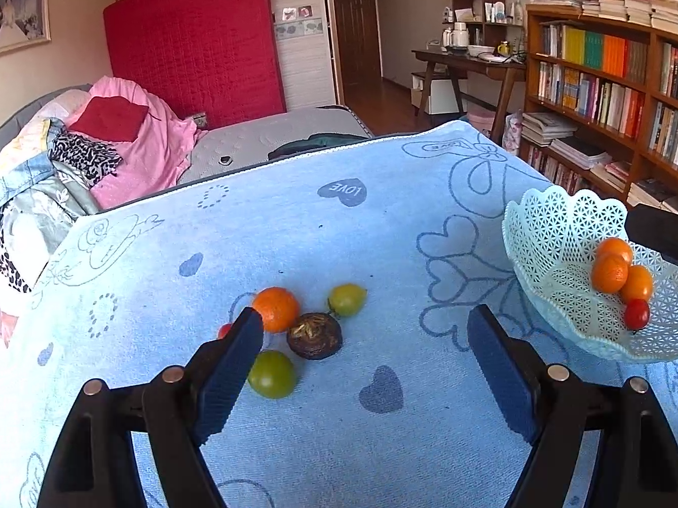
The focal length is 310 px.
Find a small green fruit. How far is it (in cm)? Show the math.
Position in the image: (347, 298)
Edges: (329, 294), (363, 305)
Apparent size = sqrt((363 - 329)**2 + (305 - 294)**2) = 36 px
Actual size ~ 2.8 cm
Depth = focal length * actual size / apparent size = 310 * 2.8 / 36 = 24.1 cm
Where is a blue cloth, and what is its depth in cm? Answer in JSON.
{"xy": [392, 446], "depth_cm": 16.2}
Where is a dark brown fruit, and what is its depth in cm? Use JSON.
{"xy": [313, 336], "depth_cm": 21.4}
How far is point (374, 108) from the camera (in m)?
3.459
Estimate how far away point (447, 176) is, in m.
0.407
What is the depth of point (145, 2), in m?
1.863
